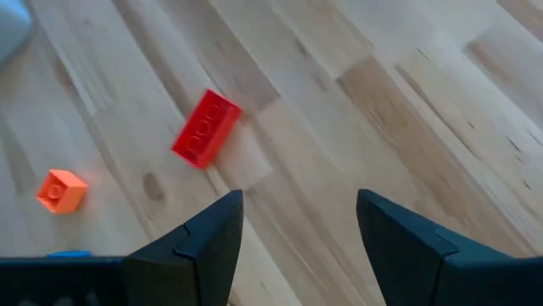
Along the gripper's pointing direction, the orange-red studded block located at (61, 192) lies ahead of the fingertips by 5.5in.
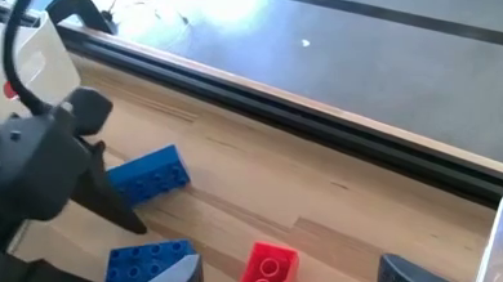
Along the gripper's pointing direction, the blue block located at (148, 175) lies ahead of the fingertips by 9.4in.
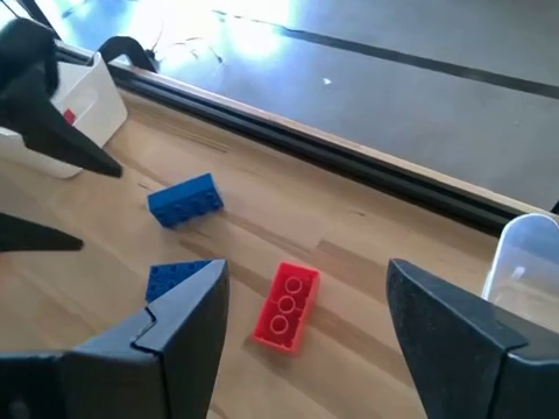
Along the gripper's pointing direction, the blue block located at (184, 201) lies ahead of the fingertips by 9.4in.
